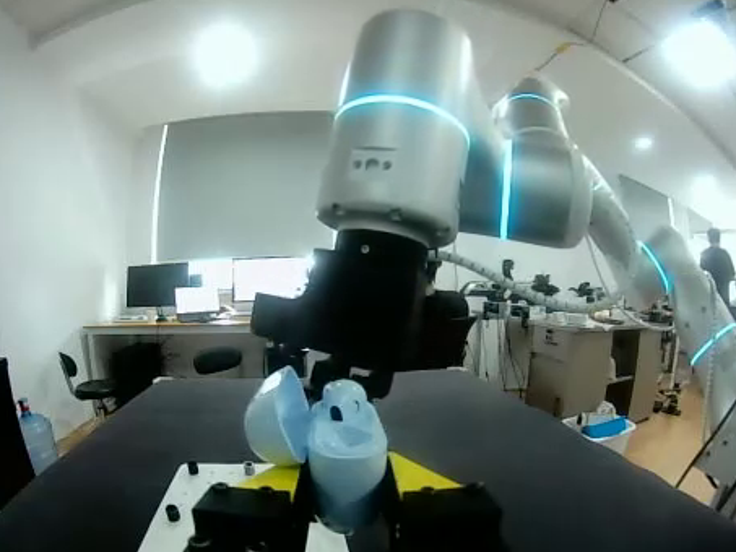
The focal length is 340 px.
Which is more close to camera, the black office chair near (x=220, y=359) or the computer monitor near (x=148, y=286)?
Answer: The black office chair.
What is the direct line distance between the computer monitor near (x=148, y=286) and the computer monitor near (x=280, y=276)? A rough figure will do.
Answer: Roughly 104 centimeters.
